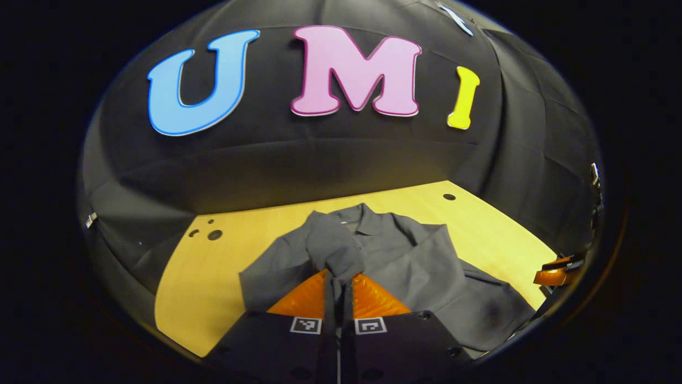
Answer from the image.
1. How far is the surface at (x=344, y=261) from where the picture was taken (cm)?
14.6
2. the surface at (x=412, y=155) vs the surface at (x=355, y=290), which is further away
surface at (x=412, y=155)
3. What's the depth to the surface at (x=202, y=170) (cm)?
39.8
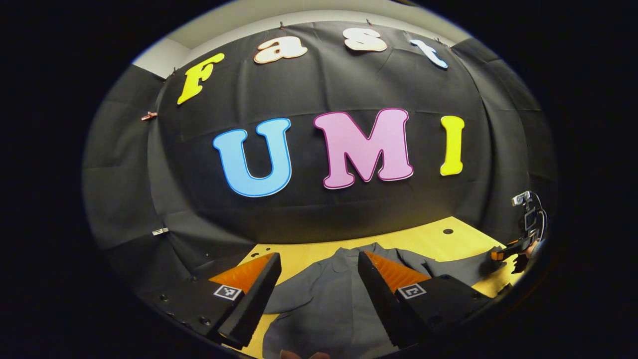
4. How far is the surface at (x=237, y=185) from where the picture was taken (cm)?
61.1
5. the surface at (x=440, y=163) vs the surface at (x=226, y=234), which is further away
surface at (x=226, y=234)
6. What's the depth to the surface at (x=212, y=126) (cm)?
54.1
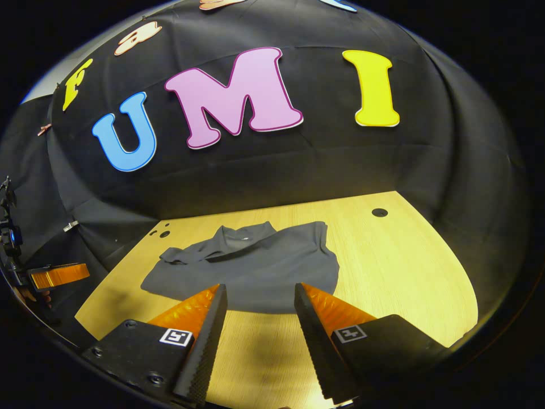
7. How far is the surface at (x=382, y=291) from where the picture was taken (cm)?
26.2
8. the surface at (x=243, y=104) vs the surface at (x=375, y=314), which is further away
surface at (x=243, y=104)
9. What's the depth to the surface at (x=194, y=121) (cm)?
45.1
